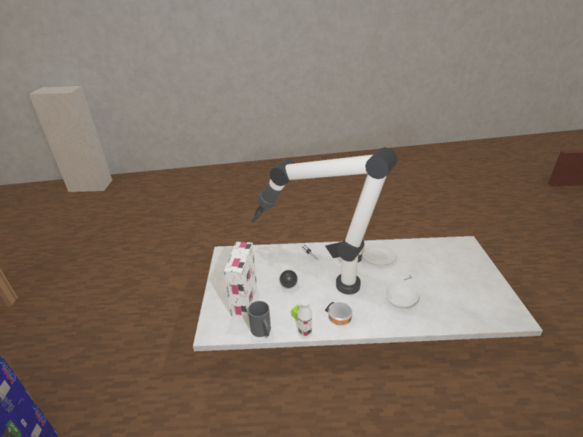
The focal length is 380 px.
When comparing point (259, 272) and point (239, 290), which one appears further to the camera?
point (259, 272)

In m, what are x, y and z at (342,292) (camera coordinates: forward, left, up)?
(1.458, -0.198, -0.284)

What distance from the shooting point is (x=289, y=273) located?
1.465 metres

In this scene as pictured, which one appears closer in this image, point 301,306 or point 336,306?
point 301,306

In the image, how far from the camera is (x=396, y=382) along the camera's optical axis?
1843mm

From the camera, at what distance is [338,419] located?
5.586ft

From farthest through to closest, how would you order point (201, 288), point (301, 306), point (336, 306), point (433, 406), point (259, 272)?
point (201, 288) → point (433, 406) → point (259, 272) → point (336, 306) → point (301, 306)

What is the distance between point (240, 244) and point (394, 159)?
615mm

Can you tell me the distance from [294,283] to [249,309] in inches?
9.55

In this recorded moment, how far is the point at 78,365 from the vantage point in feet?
6.466

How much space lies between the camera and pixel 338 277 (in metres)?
1.490

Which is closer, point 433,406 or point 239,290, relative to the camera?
point 239,290

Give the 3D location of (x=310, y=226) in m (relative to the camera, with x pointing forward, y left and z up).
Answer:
(2.967, -0.145, -0.060)

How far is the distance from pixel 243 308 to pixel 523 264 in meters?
2.091

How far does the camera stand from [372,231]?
9.480 feet

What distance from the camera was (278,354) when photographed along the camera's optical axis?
6.545ft

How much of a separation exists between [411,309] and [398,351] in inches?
28.10

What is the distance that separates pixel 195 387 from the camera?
1.851 m

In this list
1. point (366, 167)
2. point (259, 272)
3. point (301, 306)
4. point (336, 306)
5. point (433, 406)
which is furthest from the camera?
point (433, 406)

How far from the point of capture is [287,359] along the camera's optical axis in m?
1.968

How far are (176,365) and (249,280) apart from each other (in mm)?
903

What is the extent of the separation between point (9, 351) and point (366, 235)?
2316 millimetres

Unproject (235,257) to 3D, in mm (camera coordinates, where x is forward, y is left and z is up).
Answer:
(1320, 194, -136)
